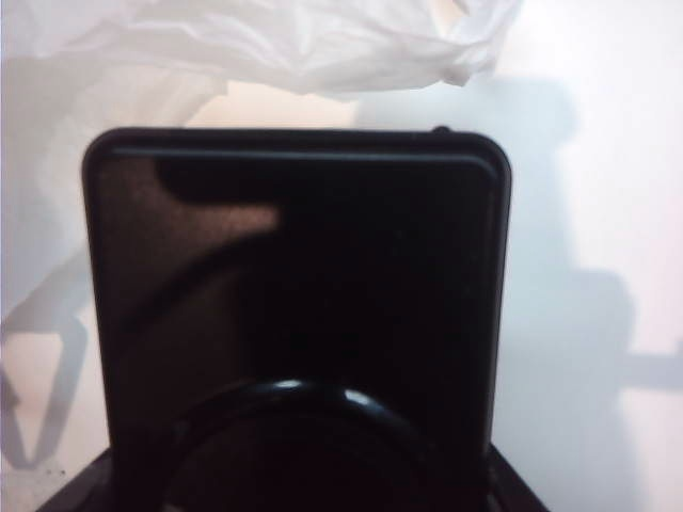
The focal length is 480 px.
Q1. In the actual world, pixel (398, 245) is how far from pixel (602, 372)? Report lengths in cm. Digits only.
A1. 15.2

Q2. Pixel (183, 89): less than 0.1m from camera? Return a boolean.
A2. false

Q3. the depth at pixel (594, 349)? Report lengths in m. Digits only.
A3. 0.190

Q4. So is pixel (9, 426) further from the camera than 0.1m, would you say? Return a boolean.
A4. true

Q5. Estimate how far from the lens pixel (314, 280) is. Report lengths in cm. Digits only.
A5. 7.9

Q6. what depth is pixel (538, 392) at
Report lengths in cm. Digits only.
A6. 19.5

